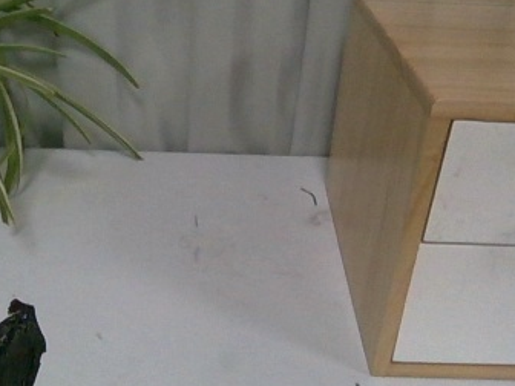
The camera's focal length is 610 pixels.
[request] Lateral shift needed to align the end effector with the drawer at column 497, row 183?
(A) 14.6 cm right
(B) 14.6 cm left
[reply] A
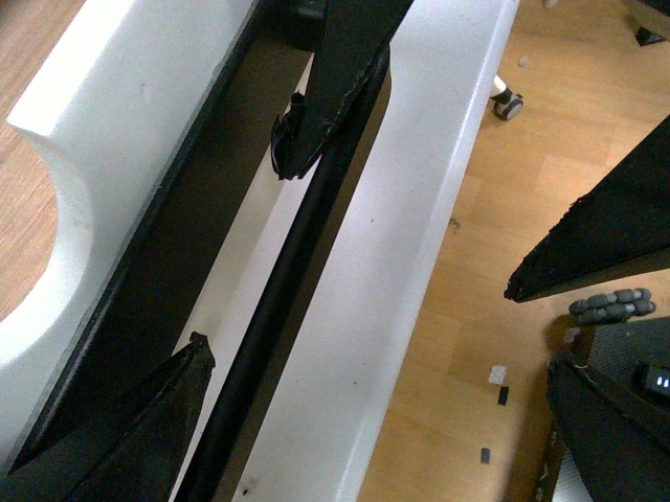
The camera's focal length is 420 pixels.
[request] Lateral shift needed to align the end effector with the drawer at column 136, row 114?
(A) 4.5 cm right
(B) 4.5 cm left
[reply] B
